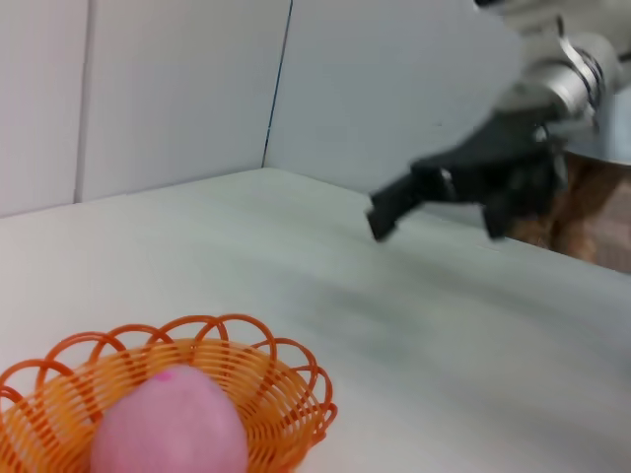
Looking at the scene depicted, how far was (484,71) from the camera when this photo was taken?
0.818m

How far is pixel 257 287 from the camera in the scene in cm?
51.9

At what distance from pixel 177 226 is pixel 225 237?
0.051 metres

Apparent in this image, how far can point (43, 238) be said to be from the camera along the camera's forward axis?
0.524 m

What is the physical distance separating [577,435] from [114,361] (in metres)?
0.297

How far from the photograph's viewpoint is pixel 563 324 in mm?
576

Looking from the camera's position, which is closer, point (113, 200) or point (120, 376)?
point (120, 376)

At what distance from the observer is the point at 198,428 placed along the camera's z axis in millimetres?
244

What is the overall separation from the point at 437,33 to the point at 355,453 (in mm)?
653

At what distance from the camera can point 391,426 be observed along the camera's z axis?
366 mm

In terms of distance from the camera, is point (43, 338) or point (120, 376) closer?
point (120, 376)

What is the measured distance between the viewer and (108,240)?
1.802 feet

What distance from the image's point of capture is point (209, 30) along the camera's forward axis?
2.317 feet

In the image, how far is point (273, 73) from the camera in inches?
34.22

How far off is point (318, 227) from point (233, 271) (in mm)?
196

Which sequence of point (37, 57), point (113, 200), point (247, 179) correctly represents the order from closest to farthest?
point (37, 57)
point (113, 200)
point (247, 179)

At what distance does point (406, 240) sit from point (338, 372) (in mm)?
347

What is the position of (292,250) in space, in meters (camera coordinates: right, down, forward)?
(-0.017, 0.012, 0.621)

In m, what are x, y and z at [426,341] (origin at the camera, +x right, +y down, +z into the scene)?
(0.094, 0.082, 0.484)

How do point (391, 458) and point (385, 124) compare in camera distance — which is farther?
point (385, 124)

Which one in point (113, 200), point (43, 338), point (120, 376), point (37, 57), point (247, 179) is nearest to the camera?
point (120, 376)

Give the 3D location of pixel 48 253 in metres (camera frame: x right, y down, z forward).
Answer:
(-0.214, 0.012, 0.499)

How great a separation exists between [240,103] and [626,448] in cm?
60.8
